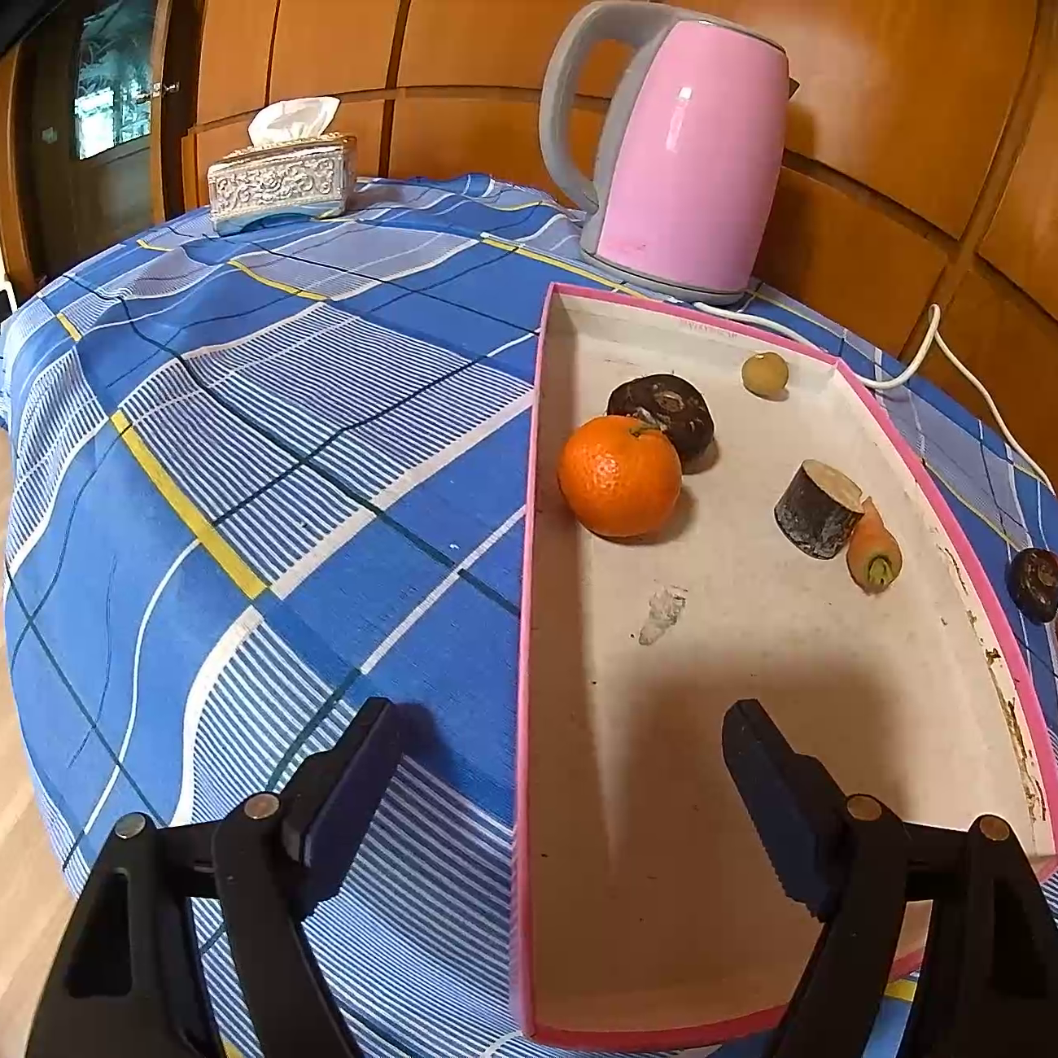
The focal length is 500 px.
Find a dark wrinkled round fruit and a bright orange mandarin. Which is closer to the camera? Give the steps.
Dark wrinkled round fruit: at (666, 411), depth ≈ 18.3 cm
Bright orange mandarin: at (618, 476), depth ≈ 14.5 cm
Compare the depths: 14.5 < 18.3
Answer: bright orange mandarin
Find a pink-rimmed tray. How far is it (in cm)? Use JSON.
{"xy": [714, 970], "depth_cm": 8.8}
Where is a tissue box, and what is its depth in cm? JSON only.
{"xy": [281, 183], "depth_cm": 36.4}
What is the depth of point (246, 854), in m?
0.055
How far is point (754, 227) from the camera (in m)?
0.301
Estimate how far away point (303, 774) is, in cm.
7.8
